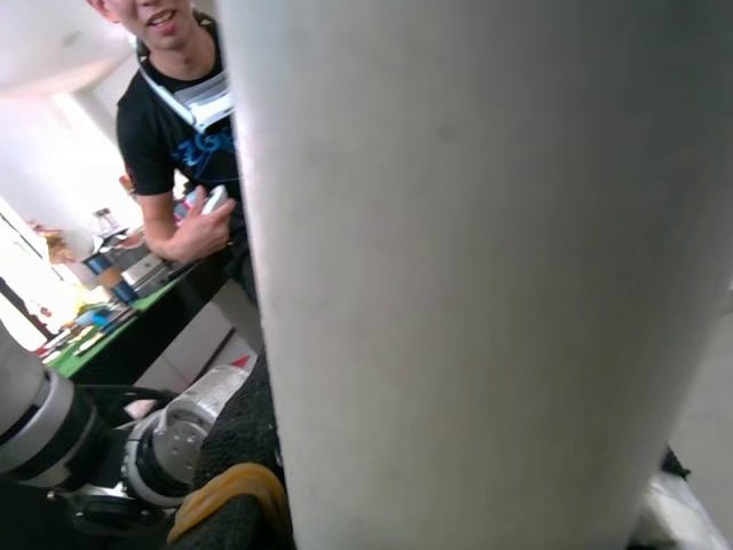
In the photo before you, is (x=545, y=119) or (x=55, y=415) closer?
(x=545, y=119)

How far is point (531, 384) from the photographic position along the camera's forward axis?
0.183ft

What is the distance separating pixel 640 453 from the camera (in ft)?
0.209

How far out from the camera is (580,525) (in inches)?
2.59

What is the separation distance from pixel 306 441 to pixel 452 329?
27 millimetres

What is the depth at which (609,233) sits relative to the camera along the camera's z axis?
0.171 feet

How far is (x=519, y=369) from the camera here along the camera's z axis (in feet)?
0.182

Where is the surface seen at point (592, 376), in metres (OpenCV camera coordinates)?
(0.027, 0.013, 0.056)

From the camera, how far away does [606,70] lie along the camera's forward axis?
0.162ft

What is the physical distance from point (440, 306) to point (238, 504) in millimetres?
40

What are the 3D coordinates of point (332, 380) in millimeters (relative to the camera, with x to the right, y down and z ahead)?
(-5, 14, 60)

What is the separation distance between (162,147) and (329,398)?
1.074 m

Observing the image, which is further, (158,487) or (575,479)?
(158,487)

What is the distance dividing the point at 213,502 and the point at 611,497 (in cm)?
5.5

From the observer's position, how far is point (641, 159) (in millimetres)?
51

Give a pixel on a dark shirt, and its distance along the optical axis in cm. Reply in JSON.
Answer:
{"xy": [188, 132], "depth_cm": 99.7}

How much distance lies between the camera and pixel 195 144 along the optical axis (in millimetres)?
1006

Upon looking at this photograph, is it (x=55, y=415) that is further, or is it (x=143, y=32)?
(x=143, y=32)
